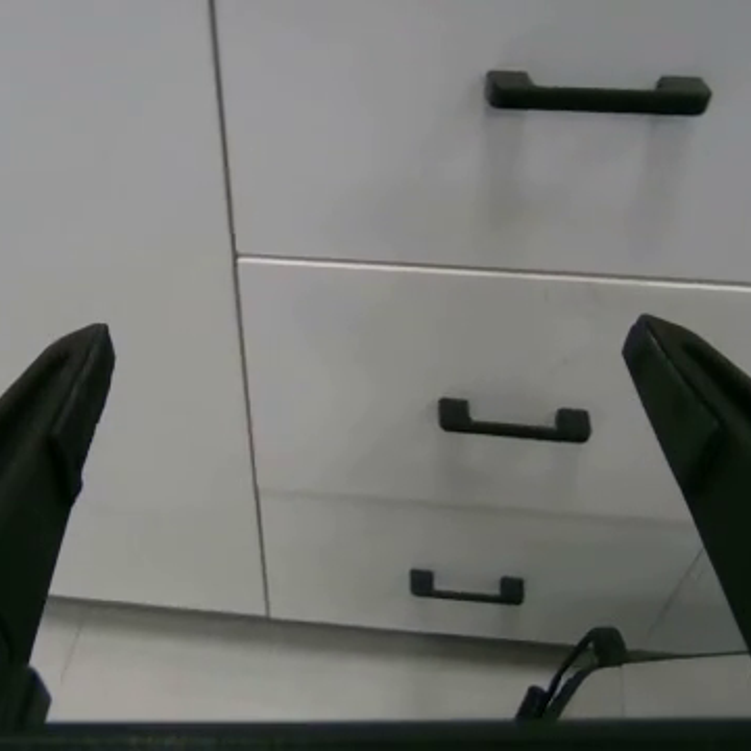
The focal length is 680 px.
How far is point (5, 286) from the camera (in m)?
0.445
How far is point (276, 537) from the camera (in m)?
0.595
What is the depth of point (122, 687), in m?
0.729
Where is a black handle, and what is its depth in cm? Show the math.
Pixel: (683, 94)
Opposite edges: (484, 90), (710, 97)
Span in the image = sqrt((710 - 484)^2 + (97 - 90)^2) = 226 px
True span ≈ 10.5 cm
Depth = focal length * true span / span in the image = 680 * 10.5 / 226 = 31.6 cm
